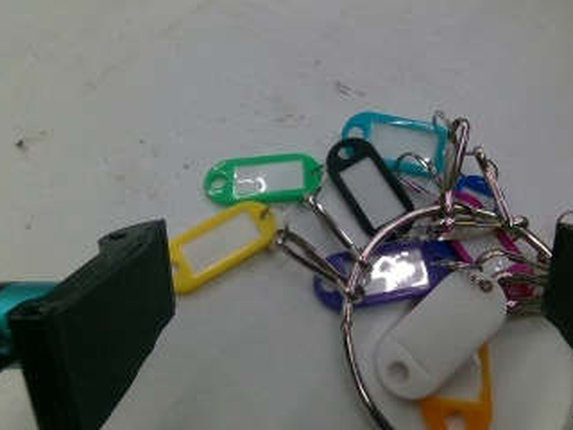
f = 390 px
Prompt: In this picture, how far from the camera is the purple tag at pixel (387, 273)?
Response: That's 136 millimetres.

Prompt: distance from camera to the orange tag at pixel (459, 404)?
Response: About 117 millimetres.

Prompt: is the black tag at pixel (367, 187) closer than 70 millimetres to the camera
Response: Nope

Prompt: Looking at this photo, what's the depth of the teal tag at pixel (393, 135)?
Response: Maybe 170 millimetres.

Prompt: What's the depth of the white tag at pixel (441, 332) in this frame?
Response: 120 millimetres, roughly.

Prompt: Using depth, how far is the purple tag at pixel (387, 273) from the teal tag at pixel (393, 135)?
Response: Roughly 67 millimetres.

